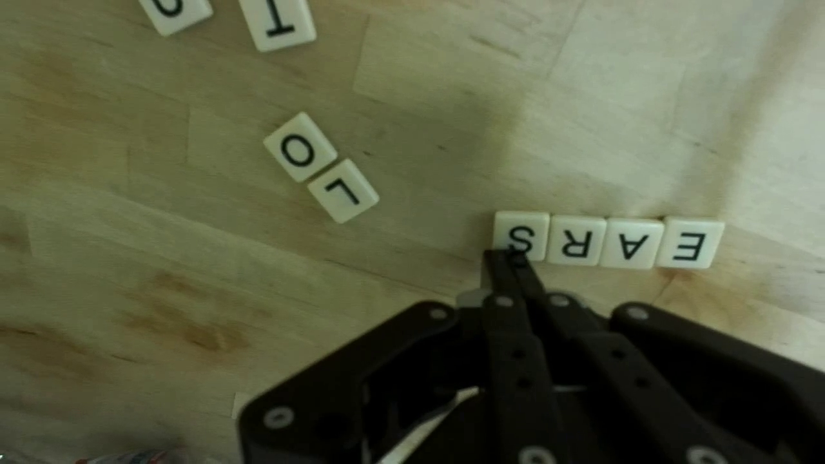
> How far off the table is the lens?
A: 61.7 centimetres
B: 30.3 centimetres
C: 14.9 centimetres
C
